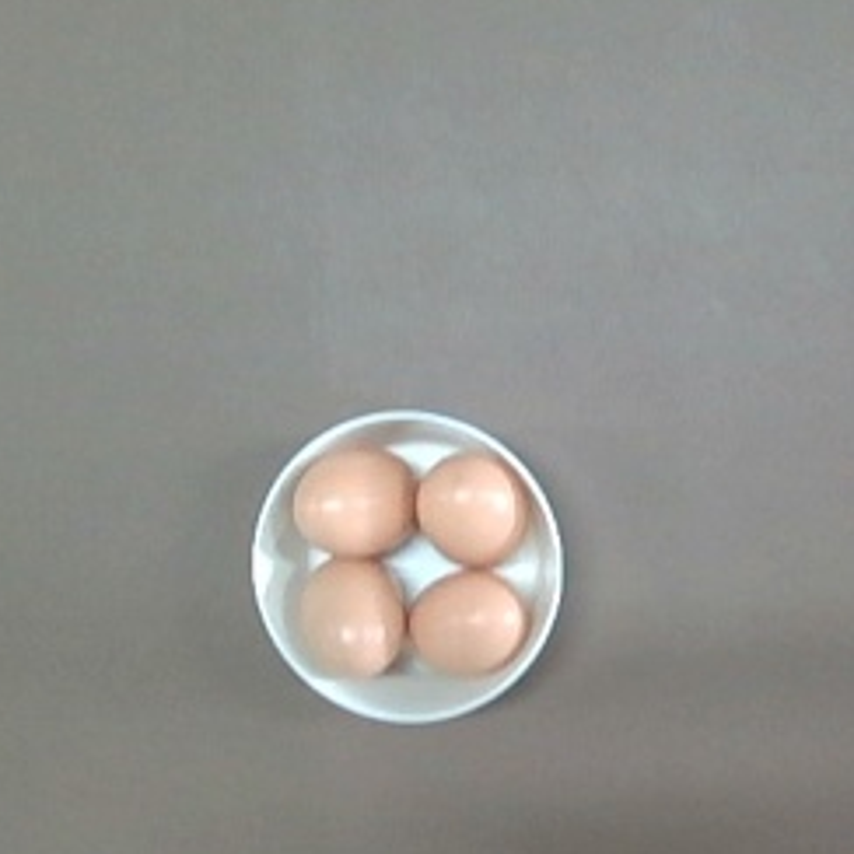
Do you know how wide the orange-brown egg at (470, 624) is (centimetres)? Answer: Probably around 4.6 centimetres.
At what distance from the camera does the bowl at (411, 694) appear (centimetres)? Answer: Its depth is about 53.8 centimetres.
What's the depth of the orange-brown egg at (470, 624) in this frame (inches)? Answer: Depth: 20.6 inches.
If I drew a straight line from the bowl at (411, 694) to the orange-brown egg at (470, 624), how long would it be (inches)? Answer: Somewhere around 1.6 inches.
